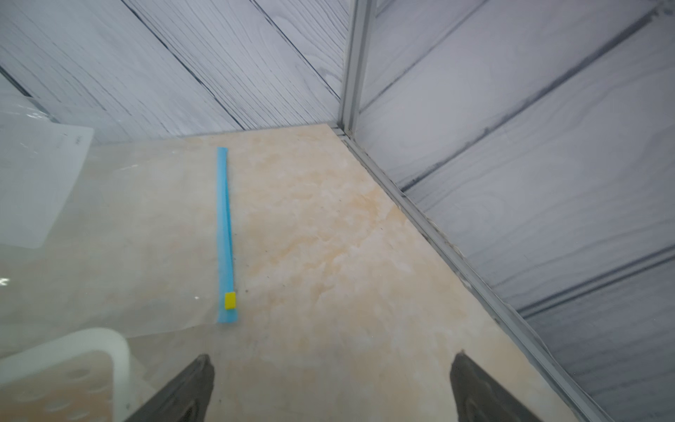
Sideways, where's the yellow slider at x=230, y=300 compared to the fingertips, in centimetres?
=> 8.7 centimetres left.
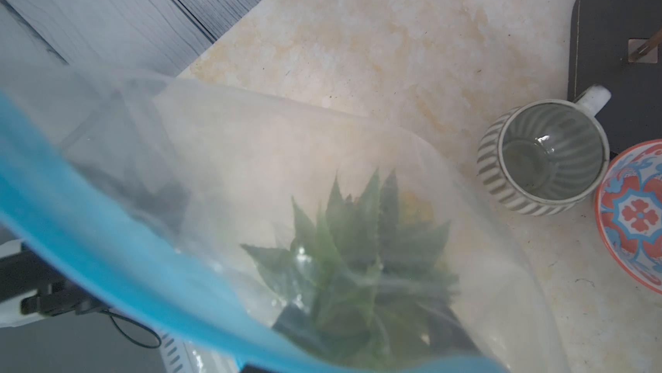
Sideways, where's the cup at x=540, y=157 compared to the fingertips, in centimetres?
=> 17.7 centimetres right.
